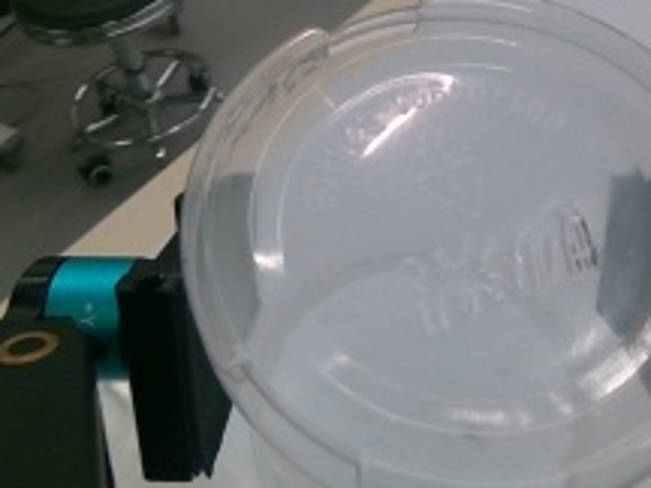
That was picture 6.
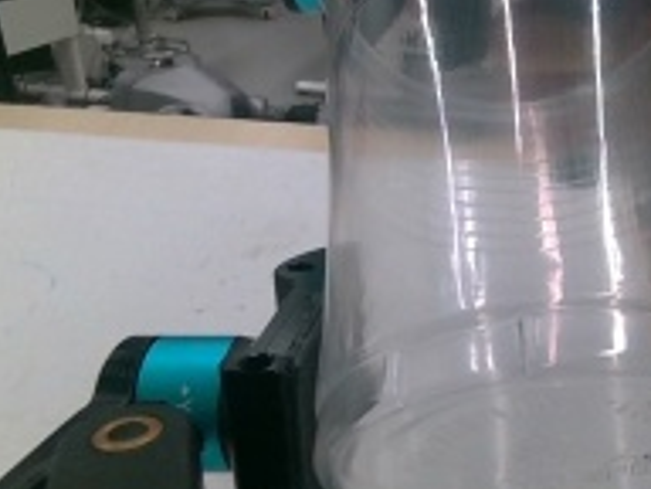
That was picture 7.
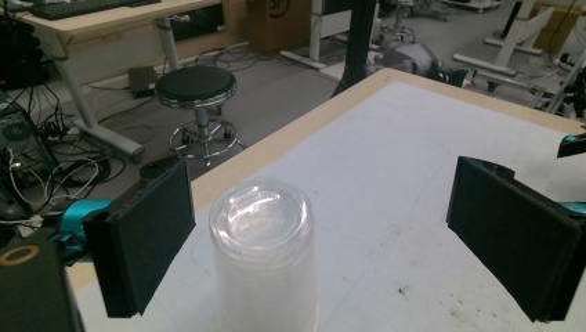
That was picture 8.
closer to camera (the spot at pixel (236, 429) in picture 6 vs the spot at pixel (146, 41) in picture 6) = spot at pixel (236, 429) in picture 6
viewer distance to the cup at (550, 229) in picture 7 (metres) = 0.08
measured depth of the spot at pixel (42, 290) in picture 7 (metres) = 0.40
